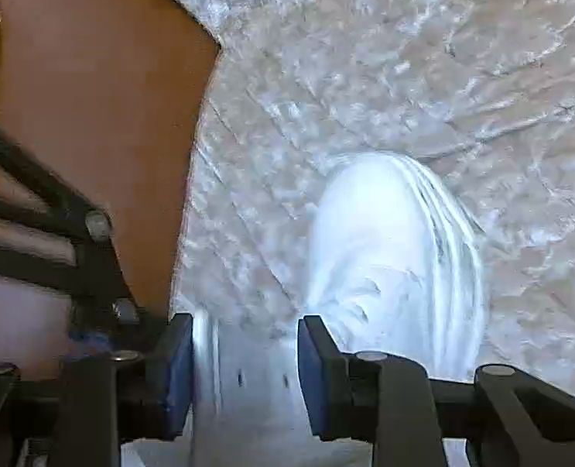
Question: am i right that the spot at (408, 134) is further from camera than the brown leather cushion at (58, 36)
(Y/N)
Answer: N

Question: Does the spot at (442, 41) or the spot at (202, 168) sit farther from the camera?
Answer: I'd go with the spot at (202, 168).

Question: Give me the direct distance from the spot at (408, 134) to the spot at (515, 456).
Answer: Somewhere around 0.346 m.

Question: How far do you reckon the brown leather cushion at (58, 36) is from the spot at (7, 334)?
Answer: Best guess: 0.362 m.

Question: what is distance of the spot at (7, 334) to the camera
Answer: I'd say 0.530 m.

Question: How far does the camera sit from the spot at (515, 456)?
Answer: It's about 0.067 m away.

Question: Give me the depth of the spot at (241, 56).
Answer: The depth is 0.637 m.

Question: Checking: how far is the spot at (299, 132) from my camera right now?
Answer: Approximately 0.496 m.

